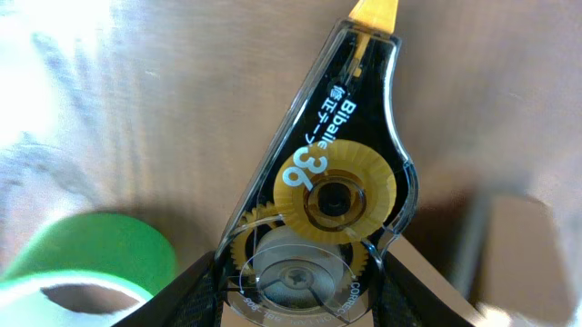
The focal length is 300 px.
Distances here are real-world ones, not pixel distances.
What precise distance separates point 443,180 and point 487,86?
0.087 metres

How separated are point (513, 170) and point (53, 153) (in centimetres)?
38.3

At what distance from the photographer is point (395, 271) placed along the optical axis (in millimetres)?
79

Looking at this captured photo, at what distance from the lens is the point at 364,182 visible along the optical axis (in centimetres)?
7.3

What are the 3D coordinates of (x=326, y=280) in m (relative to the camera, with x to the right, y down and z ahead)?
(0.009, 0.032, 0.082)

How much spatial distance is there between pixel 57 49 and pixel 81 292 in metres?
0.161

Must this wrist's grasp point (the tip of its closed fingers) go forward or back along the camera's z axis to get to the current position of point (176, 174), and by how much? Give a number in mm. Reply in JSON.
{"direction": "forward", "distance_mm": 92}

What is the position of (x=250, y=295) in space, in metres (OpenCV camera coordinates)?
(-0.012, 0.038, 0.084)

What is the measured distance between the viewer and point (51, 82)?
0.145 meters

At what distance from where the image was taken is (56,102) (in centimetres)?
15.0

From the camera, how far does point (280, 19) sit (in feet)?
0.542

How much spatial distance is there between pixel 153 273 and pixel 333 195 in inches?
5.72

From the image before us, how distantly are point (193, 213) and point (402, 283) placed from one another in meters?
0.162

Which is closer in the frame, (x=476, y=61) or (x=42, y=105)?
(x=42, y=105)

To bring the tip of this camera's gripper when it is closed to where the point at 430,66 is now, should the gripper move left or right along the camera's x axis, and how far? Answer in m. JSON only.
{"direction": "right", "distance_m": 0.100}

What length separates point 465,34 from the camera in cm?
20.8

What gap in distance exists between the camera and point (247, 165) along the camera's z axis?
20.0cm

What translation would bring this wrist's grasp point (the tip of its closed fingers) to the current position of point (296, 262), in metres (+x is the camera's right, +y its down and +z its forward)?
(0.002, -0.007, -0.015)

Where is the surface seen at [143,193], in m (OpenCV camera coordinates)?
(-0.095, 0.018, 0.186)

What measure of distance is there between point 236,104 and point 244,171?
0.151 ft

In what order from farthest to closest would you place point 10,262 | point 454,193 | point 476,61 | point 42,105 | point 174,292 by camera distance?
point 454,193 > point 476,61 > point 10,262 > point 42,105 > point 174,292

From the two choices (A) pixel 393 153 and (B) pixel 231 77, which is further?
(B) pixel 231 77

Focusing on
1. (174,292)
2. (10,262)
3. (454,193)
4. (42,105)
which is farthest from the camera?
(454,193)

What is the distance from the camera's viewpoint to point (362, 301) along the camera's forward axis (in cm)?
8.5

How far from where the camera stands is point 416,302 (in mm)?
64

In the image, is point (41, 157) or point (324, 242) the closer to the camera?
point (324, 242)

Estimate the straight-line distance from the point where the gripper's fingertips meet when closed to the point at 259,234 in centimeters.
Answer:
2.4
